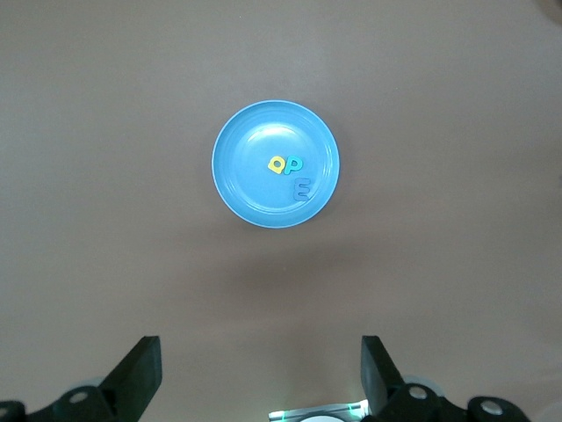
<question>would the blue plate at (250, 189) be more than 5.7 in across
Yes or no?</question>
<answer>Yes</answer>
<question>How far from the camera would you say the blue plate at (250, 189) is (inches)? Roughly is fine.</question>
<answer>Estimated at 22 in.</answer>
